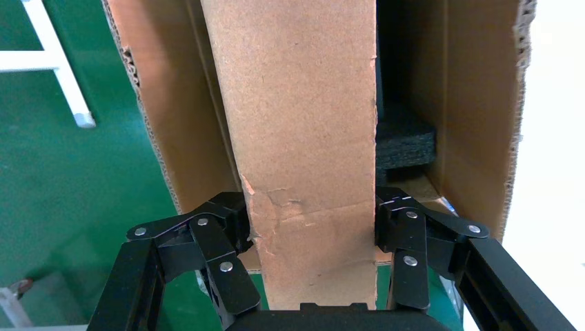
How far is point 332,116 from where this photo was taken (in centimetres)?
11.2

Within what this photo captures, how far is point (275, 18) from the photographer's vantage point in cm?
10.0

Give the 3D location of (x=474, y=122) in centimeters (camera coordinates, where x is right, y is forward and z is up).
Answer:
(17.8, 29.3, 4.6)

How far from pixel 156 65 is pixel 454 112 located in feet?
1.014

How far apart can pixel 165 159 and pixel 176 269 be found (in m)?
0.175

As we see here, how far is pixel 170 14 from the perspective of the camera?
309 millimetres

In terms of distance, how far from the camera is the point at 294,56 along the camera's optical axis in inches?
4.09

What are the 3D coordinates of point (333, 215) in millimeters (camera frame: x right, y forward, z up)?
(17, 127, -20)

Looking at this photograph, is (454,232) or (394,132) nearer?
(454,232)

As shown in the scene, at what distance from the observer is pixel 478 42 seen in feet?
0.864

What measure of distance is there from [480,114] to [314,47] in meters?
0.244

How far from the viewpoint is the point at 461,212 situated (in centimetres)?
34.9

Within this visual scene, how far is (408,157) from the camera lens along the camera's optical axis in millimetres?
394

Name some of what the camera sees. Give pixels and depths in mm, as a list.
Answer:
- small cardboard box (303,124): 112 mm

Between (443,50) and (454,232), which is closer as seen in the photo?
(454,232)

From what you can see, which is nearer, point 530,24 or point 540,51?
point 530,24

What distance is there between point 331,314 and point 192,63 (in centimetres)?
34.2

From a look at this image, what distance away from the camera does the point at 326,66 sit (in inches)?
4.14
